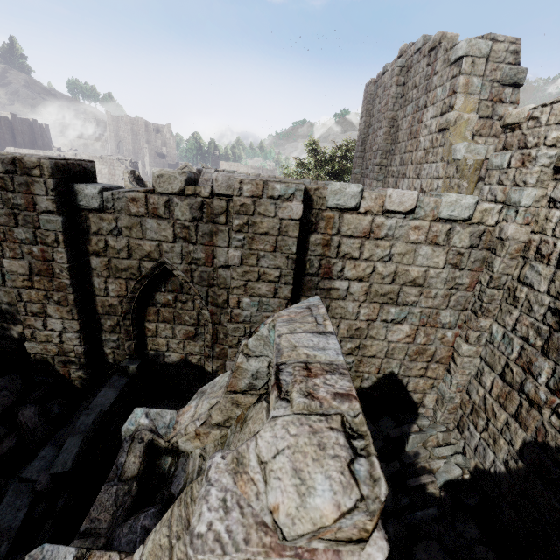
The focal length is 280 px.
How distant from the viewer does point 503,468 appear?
539 cm

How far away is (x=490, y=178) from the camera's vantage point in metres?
6.02

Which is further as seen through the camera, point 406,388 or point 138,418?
point 406,388

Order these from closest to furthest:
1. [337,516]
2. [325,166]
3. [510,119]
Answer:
[337,516] → [510,119] → [325,166]

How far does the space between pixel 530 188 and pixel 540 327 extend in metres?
2.48

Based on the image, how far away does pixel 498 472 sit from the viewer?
216 inches

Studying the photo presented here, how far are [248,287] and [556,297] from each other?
213 inches

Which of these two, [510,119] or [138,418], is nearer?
[138,418]

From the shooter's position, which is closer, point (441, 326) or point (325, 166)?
point (441, 326)

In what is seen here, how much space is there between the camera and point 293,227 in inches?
211

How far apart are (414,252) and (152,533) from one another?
6.03 metres

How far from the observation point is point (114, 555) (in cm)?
105

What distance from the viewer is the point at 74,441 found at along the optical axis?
5.09 metres

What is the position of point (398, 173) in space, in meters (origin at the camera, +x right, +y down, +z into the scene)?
(5.04, -4.52, 11.91)

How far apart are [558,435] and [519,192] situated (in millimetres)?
4141

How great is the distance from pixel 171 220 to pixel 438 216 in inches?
212

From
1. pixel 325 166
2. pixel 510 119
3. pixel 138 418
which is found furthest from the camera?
pixel 325 166

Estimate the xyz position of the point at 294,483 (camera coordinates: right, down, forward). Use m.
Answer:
(0.04, 0.52, 0.71)

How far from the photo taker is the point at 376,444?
6.55 m

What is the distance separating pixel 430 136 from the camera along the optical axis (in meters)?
9.54

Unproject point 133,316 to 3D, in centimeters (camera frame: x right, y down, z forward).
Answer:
(-347, 86, 662)

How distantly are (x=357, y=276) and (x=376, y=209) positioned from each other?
1424 mm

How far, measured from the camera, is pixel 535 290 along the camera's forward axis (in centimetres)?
507
